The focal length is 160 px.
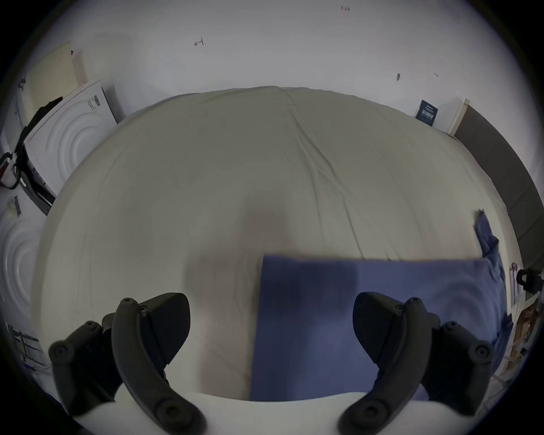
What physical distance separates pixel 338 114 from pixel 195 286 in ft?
1.464

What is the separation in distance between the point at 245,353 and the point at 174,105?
71.0 centimetres

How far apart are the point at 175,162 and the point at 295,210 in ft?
0.668

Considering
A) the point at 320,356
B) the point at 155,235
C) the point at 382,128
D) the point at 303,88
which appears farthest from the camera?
the point at 303,88

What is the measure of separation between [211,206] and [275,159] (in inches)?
4.23

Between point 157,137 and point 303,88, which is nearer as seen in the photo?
point 157,137

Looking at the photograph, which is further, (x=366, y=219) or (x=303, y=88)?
(x=303, y=88)

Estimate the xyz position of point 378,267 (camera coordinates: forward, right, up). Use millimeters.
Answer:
(132, 105, -48)

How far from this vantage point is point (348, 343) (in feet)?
0.322

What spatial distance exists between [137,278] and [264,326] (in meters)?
0.139

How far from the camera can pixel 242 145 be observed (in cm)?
23.4

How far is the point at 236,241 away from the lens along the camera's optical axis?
14.9 centimetres

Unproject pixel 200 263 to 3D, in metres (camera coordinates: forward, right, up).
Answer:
(0.137, -0.066, -0.042)

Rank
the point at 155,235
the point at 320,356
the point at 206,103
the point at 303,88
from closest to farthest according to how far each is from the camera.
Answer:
the point at 320,356 → the point at 155,235 → the point at 206,103 → the point at 303,88

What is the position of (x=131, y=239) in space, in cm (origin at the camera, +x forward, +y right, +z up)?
(14.7, -17.3, -2.6)

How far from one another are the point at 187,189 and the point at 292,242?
14.4 cm

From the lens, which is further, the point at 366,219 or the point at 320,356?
the point at 366,219

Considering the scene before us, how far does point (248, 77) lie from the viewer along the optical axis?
0.551 meters

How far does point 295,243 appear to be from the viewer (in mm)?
148

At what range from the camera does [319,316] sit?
0.371ft

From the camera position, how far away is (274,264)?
0.138m

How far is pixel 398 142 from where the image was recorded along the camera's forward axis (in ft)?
0.907

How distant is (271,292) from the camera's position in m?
0.125
